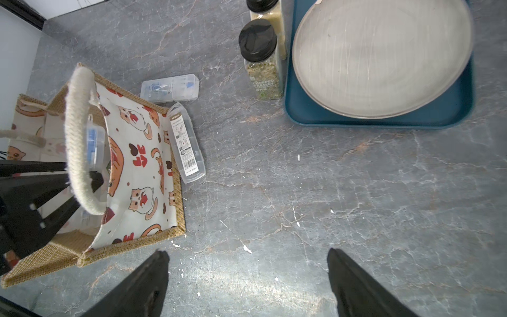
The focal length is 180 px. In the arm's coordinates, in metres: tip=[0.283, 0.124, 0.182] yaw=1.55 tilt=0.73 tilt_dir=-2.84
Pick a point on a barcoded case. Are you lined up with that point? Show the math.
Barcoded case: pixel (186, 143)
Where the gripper would land if it went straight down: (282, 222)
Error right in the image ≈ -0.160 m
Error up in the image ≈ 0.119 m
Image right, in the arm's axes = (cos(yaw), sin(yaw)) = (cos(1.55), sin(1.55)) = (0.021, 1.000)
Image up, in the arm's axes = (-sin(yaw), cos(yaw)) = (-1.000, 0.021)
Move = error right × image right + error up × image up = -0.160 × (0.021, 1.000) + 0.119 × (-1.000, 0.021) = (-0.122, -0.158) m
Goal = tip + move = (0.283, 0.124) + (-0.122, -0.158) = (0.161, -0.034) m
Length of the move = √((-0.122)² + (-0.158)²) = 0.200 m
Lined up (within 0.02 m)? 0.200 ≥ 0.02, so no
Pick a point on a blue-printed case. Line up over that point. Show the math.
Blue-printed case: pixel (169, 89)
Where the gripper would land if it went straight down: (282, 222)
Error right in the image ≈ -0.201 m
Error up in the image ≈ 0.219 m
Image right, in the arm's axes = (cos(yaw), sin(yaw)) = (cos(1.55), sin(1.55)) = (0.021, 1.000)
Image up, in the arm's axes = (-sin(yaw), cos(yaw)) = (-1.000, 0.021)
Move = error right × image right + error up × image up = -0.201 × (0.021, 1.000) + 0.219 × (-1.000, 0.021) = (-0.223, -0.196) m
Goal = tip + move = (0.283, 0.124) + (-0.223, -0.196) = (0.060, -0.072) m
Length of the move = √((-0.223)² + (-0.196)²) = 0.297 m
Lined up before the move (within 0.02 m)? 0.297 ≥ 0.02, so no
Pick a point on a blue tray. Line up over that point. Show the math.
Blue tray: pixel (384, 122)
Where the gripper would land if it went straight down: (282, 222)
Error right in the image ≈ 0.142 m
Error up in the image ≈ 0.127 m
Image right, in the arm's axes = (cos(yaw), sin(yaw)) = (cos(1.55), sin(1.55)) = (0.021, 1.000)
Image up, in the arm's axes = (-sin(yaw), cos(yaw)) = (-1.000, 0.021)
Move = error right × image right + error up × image up = 0.142 × (0.021, 1.000) + 0.127 × (-1.000, 0.021) = (-0.124, 0.145) m
Goal = tip + move = (0.283, 0.124) + (-0.124, 0.145) = (0.159, 0.269) m
Length of the move = √((-0.124)² + 0.145²) = 0.191 m
Lined up before the move (within 0.02 m)? 0.191 ≥ 0.02, so no
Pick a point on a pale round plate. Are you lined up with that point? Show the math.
Pale round plate: pixel (380, 54)
Where the gripper would land if it went straight down: (282, 222)
Error right in the image ≈ 0.144 m
Error up in the image ≈ 0.213 m
Image right, in the arm's axes = (cos(yaw), sin(yaw)) = (cos(1.55), sin(1.55)) = (0.021, 1.000)
Image up, in the arm's axes = (-sin(yaw), cos(yaw)) = (-1.000, 0.021)
Move = error right × image right + error up × image up = 0.144 × (0.021, 1.000) + 0.213 × (-1.000, 0.021) = (-0.210, 0.148) m
Goal = tip + move = (0.283, 0.124) + (-0.210, 0.148) = (0.073, 0.272) m
Length of the move = √((-0.210)² + 0.148²) = 0.257 m
Lined up (within 0.02 m)? 0.257 ≥ 0.02, so no
